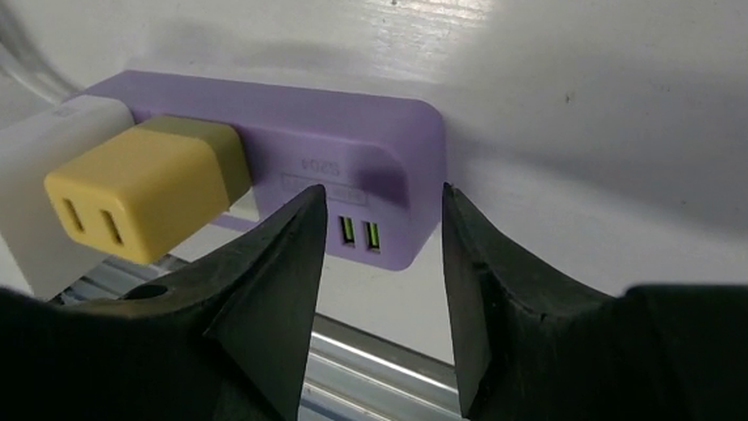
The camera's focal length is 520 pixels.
Seen from the reverse side of a transparent slide of this photo, which side of the white plug at (21, 249) is the purple power strip on: left or right?
[1] left [2] right
Answer:
1
On which side should I place a label so it stays clear of the yellow plug at (137, 194), left or right?
[1] right [2] left
Answer:
1
To reach the white plug at (21, 249) starting at the purple power strip, which would be the wrong way to move in the image, right or left?
[1] left [2] right
Answer:
2
